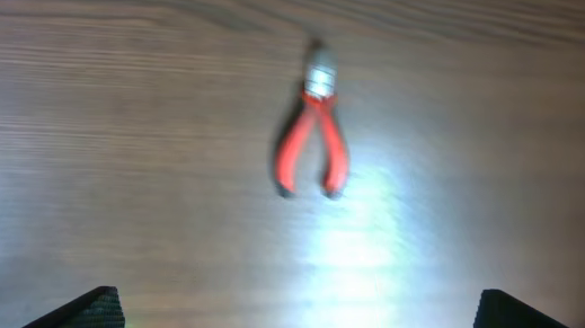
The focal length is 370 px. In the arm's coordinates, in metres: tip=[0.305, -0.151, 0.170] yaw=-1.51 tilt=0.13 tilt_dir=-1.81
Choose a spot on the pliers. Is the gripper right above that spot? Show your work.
Pliers: pixel (318, 96)
Where the gripper would land: (268, 107)
Gap right in the image ≈ 0.034 m
Gap up in the image ≈ 0.010 m
Image right, in the arm's axes = (cos(yaw), sin(yaw)) = (cos(-1.51), sin(-1.51)) = (0.061, -0.998)
Image up, in the arm's axes = (-sin(yaw), cos(yaw)) = (0.998, 0.061)
Move = gap right * image right + gap up * image up = 0.034 * (0.061, -0.998) + 0.010 * (0.998, 0.061) = (0.012, -0.033) m
New position = tip + move = (0.305, -0.151) + (0.012, -0.033) = (0.317, -0.184) m
Distance to move = sqrt(0.012^2 + (-0.033)^2) = 0.035 m
Lined up (within 0.02 m)? 0.035 >= 0.02, so no
